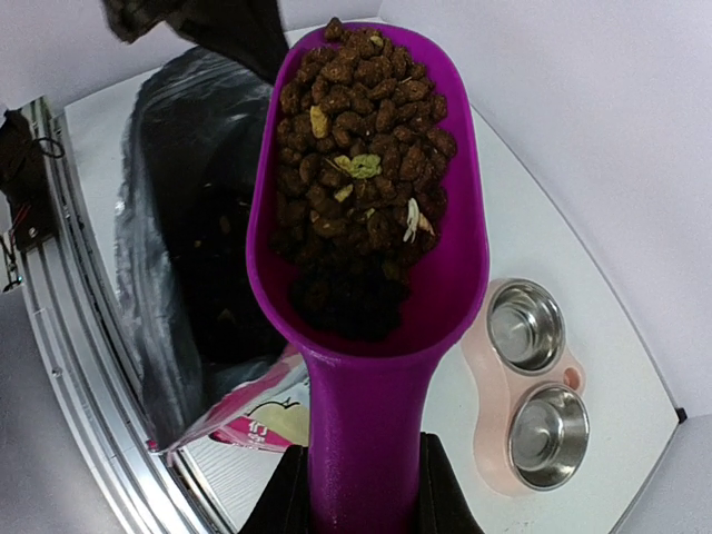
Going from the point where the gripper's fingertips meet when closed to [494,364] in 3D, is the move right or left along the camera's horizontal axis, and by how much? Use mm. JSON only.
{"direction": "right", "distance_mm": 183}

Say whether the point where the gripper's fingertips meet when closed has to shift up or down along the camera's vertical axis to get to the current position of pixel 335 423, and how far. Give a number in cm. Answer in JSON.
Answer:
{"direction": "up", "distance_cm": 2.2}

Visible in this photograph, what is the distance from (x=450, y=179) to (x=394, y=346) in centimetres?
5.1

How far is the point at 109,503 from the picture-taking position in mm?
317

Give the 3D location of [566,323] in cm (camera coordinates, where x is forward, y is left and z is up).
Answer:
(54.0, -34.9, -8.9)

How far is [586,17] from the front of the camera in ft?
1.39

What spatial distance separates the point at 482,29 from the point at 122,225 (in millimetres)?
702

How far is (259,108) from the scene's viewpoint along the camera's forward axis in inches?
10.65

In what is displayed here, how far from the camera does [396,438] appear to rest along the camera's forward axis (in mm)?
69

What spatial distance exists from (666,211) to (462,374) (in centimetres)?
43.0

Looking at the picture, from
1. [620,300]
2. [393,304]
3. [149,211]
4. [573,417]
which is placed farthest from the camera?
[620,300]

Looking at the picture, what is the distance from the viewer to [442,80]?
4.24 inches

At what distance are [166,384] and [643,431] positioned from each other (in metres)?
0.73

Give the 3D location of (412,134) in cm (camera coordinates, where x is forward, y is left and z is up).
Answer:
(10.4, -1.8, 3.8)

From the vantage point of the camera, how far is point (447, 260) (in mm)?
99

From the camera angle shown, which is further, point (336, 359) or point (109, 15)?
point (109, 15)

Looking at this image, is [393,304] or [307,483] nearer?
[307,483]

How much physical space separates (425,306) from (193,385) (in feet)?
0.45

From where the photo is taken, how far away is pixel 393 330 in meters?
0.09

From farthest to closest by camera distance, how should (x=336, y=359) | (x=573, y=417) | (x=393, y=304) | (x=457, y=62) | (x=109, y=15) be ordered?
(x=457, y=62) > (x=573, y=417) > (x=109, y=15) > (x=393, y=304) > (x=336, y=359)

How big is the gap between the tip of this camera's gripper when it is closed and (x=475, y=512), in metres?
0.44

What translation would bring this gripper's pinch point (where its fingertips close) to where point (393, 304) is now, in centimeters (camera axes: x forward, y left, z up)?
(0.5, -1.2, 4.3)

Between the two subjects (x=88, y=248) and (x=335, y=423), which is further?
(x=88, y=248)

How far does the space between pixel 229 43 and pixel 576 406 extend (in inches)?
20.98

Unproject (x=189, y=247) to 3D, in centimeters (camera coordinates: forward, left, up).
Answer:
(35.2, 15.5, 2.0)

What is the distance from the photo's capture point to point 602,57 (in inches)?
17.35

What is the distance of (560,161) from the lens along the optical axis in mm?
605
